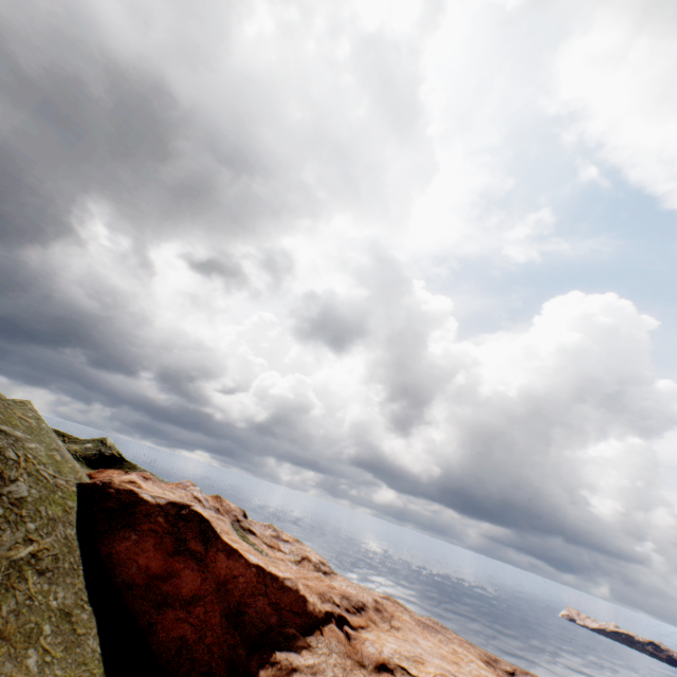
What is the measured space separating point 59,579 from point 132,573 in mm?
5421

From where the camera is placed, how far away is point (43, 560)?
70.6 feet

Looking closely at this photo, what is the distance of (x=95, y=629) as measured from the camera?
2139cm

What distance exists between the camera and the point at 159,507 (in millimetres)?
29438

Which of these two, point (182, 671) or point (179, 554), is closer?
point (182, 671)

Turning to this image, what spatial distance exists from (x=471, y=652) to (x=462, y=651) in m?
3.60

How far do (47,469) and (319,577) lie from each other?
30527mm

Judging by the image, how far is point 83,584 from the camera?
2288cm

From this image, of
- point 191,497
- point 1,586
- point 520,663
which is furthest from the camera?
point 520,663

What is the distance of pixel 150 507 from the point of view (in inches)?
1148

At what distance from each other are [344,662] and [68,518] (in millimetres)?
25918

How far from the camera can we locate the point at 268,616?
94.8 ft

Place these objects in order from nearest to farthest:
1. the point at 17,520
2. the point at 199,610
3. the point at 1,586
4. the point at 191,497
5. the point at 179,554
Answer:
the point at 1,586 → the point at 17,520 → the point at 199,610 → the point at 179,554 → the point at 191,497

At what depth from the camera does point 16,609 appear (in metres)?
18.5

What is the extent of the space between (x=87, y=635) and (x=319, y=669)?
695 inches

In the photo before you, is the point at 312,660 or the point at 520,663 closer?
the point at 312,660

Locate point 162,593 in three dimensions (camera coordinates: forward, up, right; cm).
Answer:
(2606, -1967, -1356)

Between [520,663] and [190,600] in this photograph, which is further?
[520,663]

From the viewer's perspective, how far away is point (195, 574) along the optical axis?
89.0ft

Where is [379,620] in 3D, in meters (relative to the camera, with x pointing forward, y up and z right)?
(39.09, -32.56, 4.70)

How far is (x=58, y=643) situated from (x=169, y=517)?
33.8 feet

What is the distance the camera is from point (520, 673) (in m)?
44.6

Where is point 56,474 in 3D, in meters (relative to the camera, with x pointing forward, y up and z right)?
(27.05, -10.86, -22.52)
